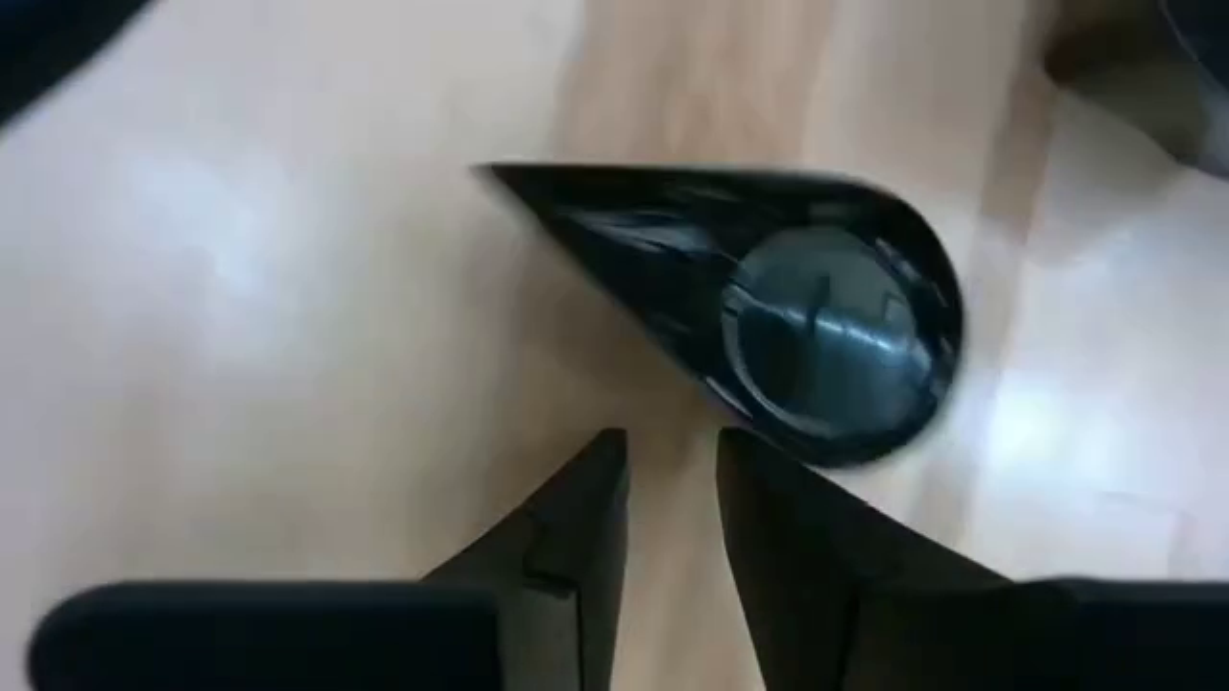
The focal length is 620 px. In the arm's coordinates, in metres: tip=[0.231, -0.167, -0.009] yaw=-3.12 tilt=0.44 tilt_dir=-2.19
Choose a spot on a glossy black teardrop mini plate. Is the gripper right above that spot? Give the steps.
Glossy black teardrop mini plate: pixel (788, 306)
Where the gripper would land: (670, 457)
Error right in the picture ≈ 0.011 m
Error up in the picture ≈ 0.027 m
Picture right, in the arm's axes = (cos(yaw), sin(yaw)) = (cos(-3.12), sin(-3.12)) = (-1.000, -0.022)
Picture up, in the arm's axes = (-sin(yaw), cos(yaw)) = (0.022, -1.000)
Move = error right × picture right + error up × picture up = 0.011 × (-1.000, -0.022) + 0.027 × (0.022, -1.000) = (-0.010, -0.027) m
New position = tip + move = (0.231, -0.167) + (-0.010, -0.027) = (0.221, -0.194) m
Distance to move = √((-0.010)² + (-0.027)²) = 0.029 m
Lined up (within 0.02 m)? 0.029 ≥ 0.02, so no
